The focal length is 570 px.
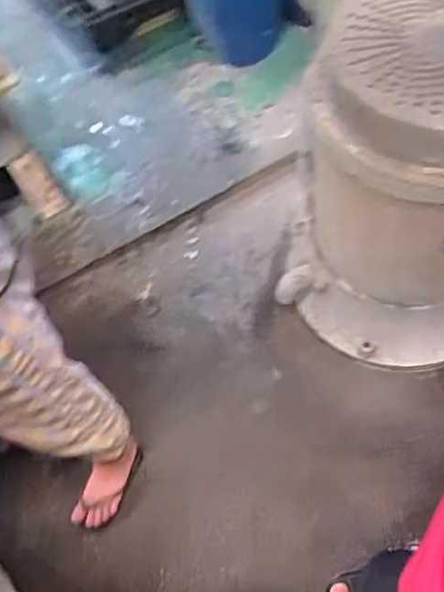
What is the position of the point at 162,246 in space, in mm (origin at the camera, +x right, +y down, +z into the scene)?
(-169, -135, 1773)

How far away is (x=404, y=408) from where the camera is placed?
1.409m

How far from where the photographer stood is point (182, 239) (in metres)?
1.784

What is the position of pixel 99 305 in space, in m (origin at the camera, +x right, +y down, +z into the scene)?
(-0.332, 0.037, 1.656)

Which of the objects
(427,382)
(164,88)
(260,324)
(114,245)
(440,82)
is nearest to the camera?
(440,82)

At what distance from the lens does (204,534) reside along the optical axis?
1306 millimetres

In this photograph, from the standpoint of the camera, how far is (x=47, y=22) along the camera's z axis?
258.4cm

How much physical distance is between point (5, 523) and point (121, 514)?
272 millimetres

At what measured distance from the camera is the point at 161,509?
1346 millimetres

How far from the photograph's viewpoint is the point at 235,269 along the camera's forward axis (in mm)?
1723

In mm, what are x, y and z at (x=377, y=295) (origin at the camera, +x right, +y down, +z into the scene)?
(367, 0, 1323)

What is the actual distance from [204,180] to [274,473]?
961mm

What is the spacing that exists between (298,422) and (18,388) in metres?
0.763

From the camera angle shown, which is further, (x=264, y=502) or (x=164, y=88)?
(x=164, y=88)

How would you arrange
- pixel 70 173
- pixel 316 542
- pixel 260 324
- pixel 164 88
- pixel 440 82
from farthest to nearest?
pixel 164 88 → pixel 70 173 → pixel 260 324 → pixel 316 542 → pixel 440 82

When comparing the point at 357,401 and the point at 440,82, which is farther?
the point at 357,401

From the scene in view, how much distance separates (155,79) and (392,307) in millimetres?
1509

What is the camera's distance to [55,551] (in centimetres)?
136.1

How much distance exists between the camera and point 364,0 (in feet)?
3.788

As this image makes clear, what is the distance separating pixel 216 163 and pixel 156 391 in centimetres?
78.9

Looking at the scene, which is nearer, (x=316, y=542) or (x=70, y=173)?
(x=316, y=542)

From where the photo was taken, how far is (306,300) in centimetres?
155.7

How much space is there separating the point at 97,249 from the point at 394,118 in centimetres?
101.8
